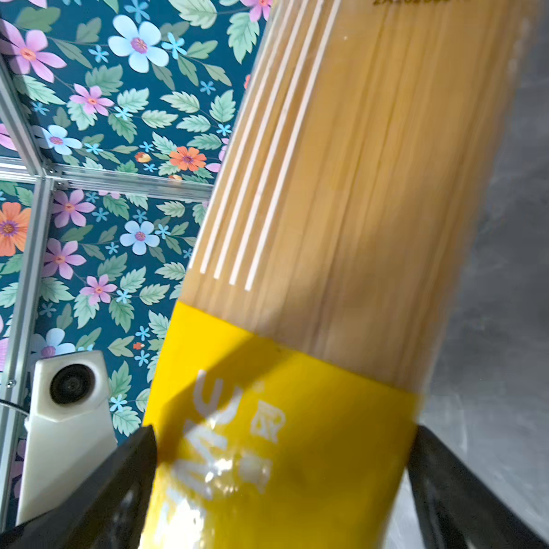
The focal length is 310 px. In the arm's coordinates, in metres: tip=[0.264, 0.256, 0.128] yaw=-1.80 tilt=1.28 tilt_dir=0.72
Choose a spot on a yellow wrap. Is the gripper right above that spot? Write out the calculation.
Yellow wrap: pixel (284, 437)
Where the gripper would land: (275, 440)
Error right in the image ≈ 0.022 m
Error up in the image ≈ 0.009 m
Image right, in the arm's axes = (cos(yaw), sin(yaw)) = (cos(-1.80), sin(-1.80)) = (-0.227, -0.974)
Image up, in the arm's axes = (-sin(yaw), cos(yaw)) = (0.974, -0.227)
Move = error right * image right + error up * image up = 0.022 * (-0.227, -0.974) + 0.009 * (0.974, -0.227) = (0.004, -0.023) m
Target = tip + move = (0.264, 0.256) + (0.004, -0.023) = (0.268, 0.233) m
Distance to move = sqrt(0.004^2 + (-0.023)^2) = 0.023 m
Lined up (within 0.02 m)? 0.023 >= 0.02, so no
